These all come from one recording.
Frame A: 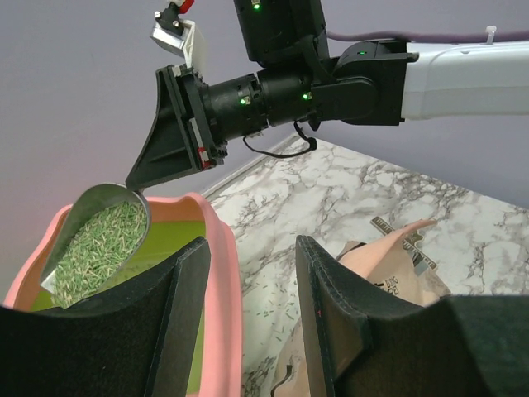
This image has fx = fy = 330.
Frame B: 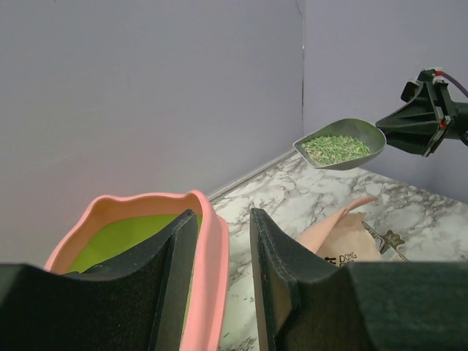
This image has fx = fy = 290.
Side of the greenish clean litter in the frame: right.
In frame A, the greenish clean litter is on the left.
